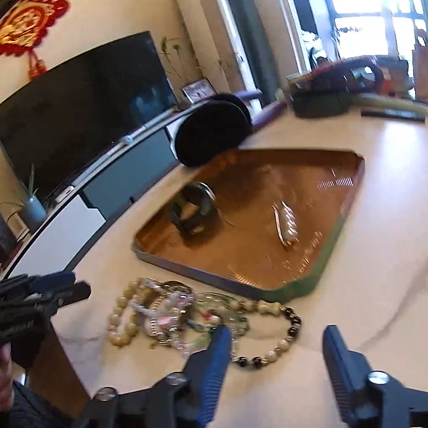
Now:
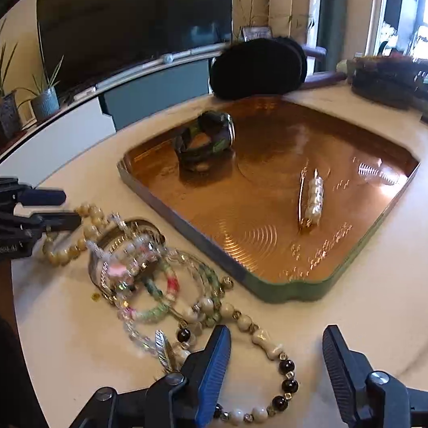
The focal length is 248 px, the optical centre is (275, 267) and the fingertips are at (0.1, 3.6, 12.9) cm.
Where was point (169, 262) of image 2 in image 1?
[200, 303]
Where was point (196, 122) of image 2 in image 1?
[180, 195]
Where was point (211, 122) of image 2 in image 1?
[192, 191]
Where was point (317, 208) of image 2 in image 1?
[293, 229]
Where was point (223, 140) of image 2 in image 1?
[207, 203]
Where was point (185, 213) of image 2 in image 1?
[198, 265]
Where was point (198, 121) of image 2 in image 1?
[181, 194]
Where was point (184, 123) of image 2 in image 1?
[170, 199]
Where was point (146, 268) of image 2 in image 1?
[184, 312]
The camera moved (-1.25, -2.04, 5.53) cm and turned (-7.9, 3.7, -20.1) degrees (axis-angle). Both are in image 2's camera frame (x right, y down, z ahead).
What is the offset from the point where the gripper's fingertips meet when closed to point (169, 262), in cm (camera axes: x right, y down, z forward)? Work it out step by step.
Match in image 1: (200, 303)
Lens distortion: too large to triangulate
Depth by eye ≈ 15.7 cm
Right of the camera ≈ -7.2 cm
Down from the camera ≈ -0.3 cm
From the fingertips = (right, down, depth) − fingertips = (-7.2, -0.3, 15.7) − (0.1, 3.6, 12.9) = (-7.3, -3.9, 2.8) cm
Between the fingers? no
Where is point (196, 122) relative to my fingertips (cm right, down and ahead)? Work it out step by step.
Match in image 1: (180, 195)
Lens distortion: too large to triangulate
Depth by eye ≈ 23.4 cm
Right of the camera ≈ -8.9 cm
Down from the camera ≈ -16.2 cm
From the fingertips = (right, down, depth) − fingertips = (-8.9, -16.2, 23.4) − (0.1, 3.6, 12.9) = (-9.0, -19.8, 10.5) cm
Between the fingers? no
